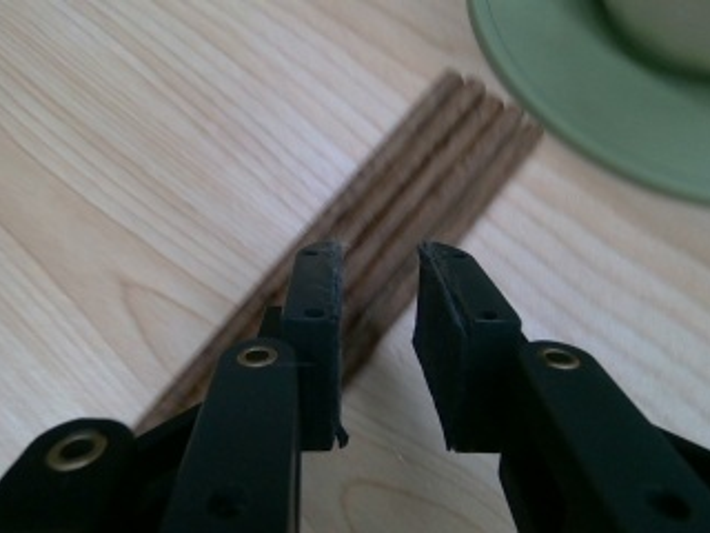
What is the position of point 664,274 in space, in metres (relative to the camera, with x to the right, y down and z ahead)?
(0.090, 0.002, 0.143)

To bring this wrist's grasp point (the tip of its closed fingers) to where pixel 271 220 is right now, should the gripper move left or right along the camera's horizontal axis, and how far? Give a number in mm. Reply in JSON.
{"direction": "left", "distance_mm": 29}

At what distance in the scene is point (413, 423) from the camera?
12.1 centimetres

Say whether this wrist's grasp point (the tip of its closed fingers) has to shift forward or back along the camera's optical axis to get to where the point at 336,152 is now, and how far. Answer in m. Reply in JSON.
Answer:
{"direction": "forward", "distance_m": 0.035}

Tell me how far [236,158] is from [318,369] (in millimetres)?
88

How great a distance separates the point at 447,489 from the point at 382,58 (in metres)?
0.132

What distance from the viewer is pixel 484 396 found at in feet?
0.250

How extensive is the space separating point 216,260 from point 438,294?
69mm

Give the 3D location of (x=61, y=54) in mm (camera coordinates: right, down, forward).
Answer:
(-95, -68, 151)

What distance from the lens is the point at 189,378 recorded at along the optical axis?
11.5 cm

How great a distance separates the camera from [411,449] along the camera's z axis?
119 millimetres

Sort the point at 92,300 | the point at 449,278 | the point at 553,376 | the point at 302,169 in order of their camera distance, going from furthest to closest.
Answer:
the point at 302,169 → the point at 92,300 → the point at 449,278 → the point at 553,376

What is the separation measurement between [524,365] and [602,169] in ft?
0.361

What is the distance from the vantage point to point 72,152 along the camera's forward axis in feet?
0.455

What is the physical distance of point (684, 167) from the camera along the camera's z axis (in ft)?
0.503

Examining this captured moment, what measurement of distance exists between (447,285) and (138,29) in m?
0.140

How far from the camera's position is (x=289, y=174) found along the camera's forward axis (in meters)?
0.143

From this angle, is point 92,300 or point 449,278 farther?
point 92,300

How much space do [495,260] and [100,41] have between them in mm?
144

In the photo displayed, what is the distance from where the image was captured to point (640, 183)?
15.2cm

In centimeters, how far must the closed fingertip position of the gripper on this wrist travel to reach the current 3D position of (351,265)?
1.9

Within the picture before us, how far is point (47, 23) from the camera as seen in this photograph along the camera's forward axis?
0.155 m

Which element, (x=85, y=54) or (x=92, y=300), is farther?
(x=85, y=54)

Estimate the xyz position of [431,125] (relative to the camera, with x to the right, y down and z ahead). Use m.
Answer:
(0.023, -0.043, 0.148)

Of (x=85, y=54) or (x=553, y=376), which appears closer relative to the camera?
(x=553, y=376)

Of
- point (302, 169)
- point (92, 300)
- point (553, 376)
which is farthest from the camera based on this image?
point (302, 169)

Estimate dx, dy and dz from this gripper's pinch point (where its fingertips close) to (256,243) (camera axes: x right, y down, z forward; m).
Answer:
(-0.033, -0.013, 0.021)
